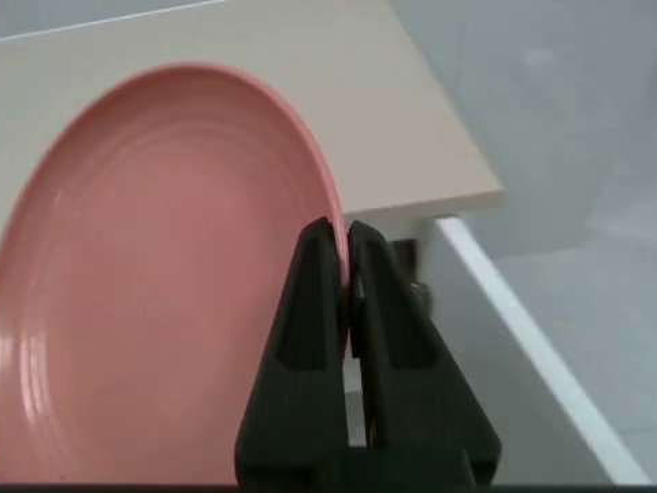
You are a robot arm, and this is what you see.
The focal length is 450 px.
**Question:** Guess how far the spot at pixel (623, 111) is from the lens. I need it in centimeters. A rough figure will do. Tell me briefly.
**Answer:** Roughly 97 cm.

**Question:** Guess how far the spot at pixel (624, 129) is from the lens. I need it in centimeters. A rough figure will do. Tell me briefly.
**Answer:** Roughly 101 cm.

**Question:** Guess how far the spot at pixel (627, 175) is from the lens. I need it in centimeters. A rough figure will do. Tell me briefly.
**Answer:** Roughly 145 cm.

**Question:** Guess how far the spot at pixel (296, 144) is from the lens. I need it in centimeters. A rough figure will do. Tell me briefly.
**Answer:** Roughly 13 cm.

